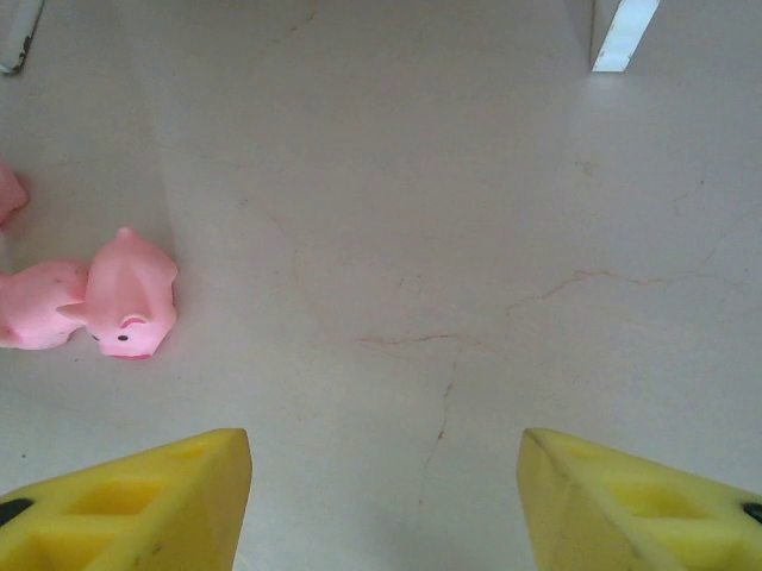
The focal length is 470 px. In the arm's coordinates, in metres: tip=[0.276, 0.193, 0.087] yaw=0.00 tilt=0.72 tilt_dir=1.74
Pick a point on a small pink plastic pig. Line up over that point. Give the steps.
Small pink plastic pig: pixel (45, 286)
Going straight down, the gripper lands at: (415, 429)
Error right in the image ≈ -0.139 m
Error up in the image ≈ 0.052 m
Image right, in the arm's axes = (cos(yaw), sin(yaw)) = (cos(0.00), sin(0.00)) = (1.000, 0.000)
Image up, in the arm's axes = (-sin(yaw), cos(yaw)) = (0.000, 1.000)
Move = error right * image right + error up * image up = -0.139 * (1.000, 0.000) + 0.052 * (0.000, 1.000) = (-0.139, 0.052) m
New position = tip + move = (0.276, 0.193) + (-0.139, 0.052) = (0.137, 0.245) m
Length of the move = sqrt((-0.139)^2 + 0.052^2) = 0.148 m
Lined up before moving (within 0.02 m)? 0.148 >= 0.02, so no
